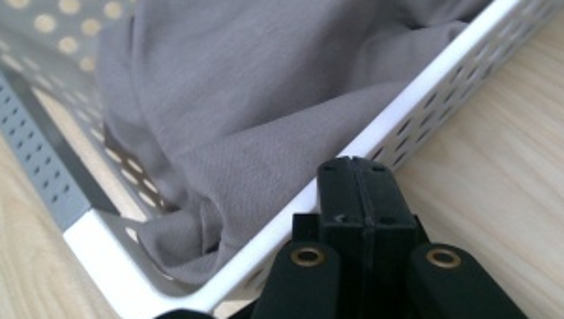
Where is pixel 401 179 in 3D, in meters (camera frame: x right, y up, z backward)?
(0.053, -0.009, -0.178)

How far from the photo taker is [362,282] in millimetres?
74

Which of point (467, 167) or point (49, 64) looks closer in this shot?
point (467, 167)

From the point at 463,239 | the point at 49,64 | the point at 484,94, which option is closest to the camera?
the point at 463,239

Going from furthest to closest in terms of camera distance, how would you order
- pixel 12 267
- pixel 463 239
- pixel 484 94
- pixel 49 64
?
1. pixel 49 64
2. pixel 12 267
3. pixel 484 94
4. pixel 463 239

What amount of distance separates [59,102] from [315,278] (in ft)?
0.685

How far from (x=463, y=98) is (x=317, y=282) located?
0.469 feet

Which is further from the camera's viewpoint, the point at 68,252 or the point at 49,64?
the point at 49,64

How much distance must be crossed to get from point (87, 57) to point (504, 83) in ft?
0.728

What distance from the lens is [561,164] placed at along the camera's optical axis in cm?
16.5

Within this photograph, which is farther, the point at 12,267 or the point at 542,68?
the point at 12,267

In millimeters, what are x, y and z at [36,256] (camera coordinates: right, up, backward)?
(-118, -46, -203)

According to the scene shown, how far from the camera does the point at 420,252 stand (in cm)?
6.9

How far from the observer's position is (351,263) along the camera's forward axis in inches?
2.90

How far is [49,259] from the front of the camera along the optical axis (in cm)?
20.1

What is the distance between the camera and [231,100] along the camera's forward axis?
179 millimetres

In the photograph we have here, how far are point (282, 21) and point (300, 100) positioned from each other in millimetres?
36

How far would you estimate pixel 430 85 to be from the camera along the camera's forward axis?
0.360 ft

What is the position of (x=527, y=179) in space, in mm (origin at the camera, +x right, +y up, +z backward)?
(105, -8, -166)

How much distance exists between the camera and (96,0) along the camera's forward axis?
229 millimetres

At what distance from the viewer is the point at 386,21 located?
0.201 metres

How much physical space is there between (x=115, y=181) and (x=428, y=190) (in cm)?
15.0

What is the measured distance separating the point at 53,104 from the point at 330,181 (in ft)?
0.651
